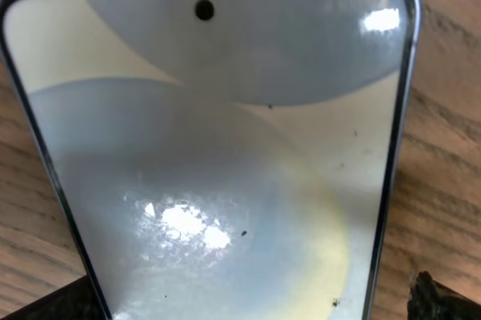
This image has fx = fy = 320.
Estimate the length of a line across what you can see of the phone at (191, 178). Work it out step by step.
Real size ≈ 8.1 cm
Edge pixels: (50, 178), (393, 178)
Size in pixels = 393 − 50 = 343 px
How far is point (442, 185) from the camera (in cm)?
8.5
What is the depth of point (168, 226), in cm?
7.8
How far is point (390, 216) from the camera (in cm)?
8.9
